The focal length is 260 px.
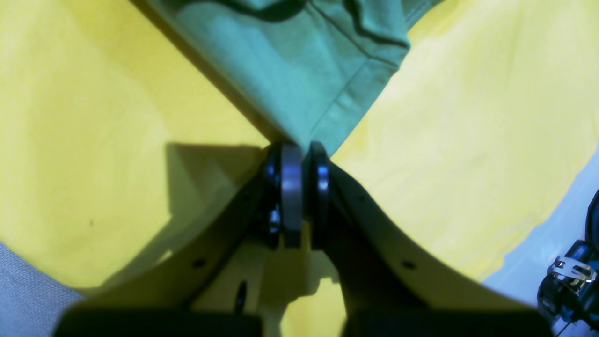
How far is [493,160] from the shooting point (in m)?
0.184

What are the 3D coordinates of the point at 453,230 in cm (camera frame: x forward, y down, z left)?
(18.9, 4.6, -11.4)

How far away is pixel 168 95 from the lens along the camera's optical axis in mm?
106

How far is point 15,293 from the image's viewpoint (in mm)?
104

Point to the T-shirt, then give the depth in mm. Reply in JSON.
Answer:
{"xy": [300, 69], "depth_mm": 110}

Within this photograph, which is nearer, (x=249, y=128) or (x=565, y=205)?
(x=249, y=128)

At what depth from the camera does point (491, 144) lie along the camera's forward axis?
0.584 feet

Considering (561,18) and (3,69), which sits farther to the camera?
(561,18)

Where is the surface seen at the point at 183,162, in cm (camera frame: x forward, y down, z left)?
(11.5, -0.3, 5.2)

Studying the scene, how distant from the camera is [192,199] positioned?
120 mm

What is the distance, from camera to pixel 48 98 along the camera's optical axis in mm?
92

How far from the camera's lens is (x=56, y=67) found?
0.297ft

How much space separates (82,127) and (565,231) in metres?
0.396

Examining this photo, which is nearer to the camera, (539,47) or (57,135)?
(57,135)

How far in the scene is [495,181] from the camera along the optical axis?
0.627ft

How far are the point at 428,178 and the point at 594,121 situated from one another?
186 mm

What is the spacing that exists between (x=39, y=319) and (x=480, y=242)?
10.90 inches
